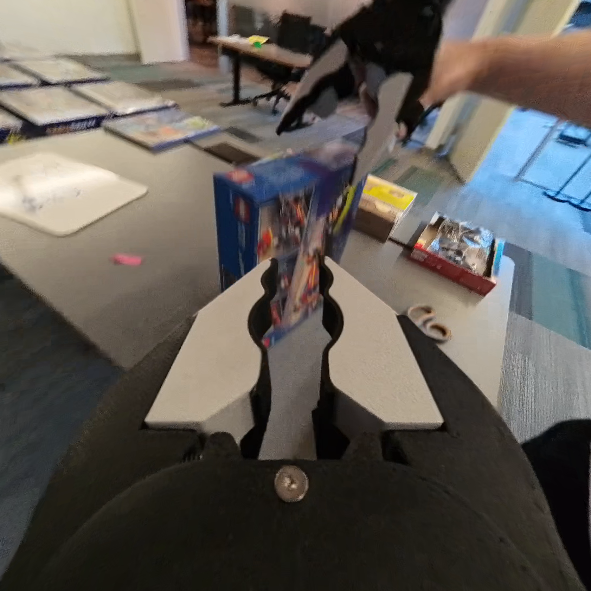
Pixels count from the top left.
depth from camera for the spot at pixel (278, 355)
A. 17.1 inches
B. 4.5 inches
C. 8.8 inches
A.
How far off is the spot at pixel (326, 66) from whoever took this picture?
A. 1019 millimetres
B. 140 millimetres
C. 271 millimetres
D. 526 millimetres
C.
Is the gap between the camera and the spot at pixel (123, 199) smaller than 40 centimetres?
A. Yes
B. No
B.
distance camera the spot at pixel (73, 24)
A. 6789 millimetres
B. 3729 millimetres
B.
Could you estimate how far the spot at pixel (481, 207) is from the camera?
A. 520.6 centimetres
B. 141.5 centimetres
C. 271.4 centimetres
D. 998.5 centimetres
C.
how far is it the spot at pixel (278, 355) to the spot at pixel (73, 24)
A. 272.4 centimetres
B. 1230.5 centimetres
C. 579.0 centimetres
C.
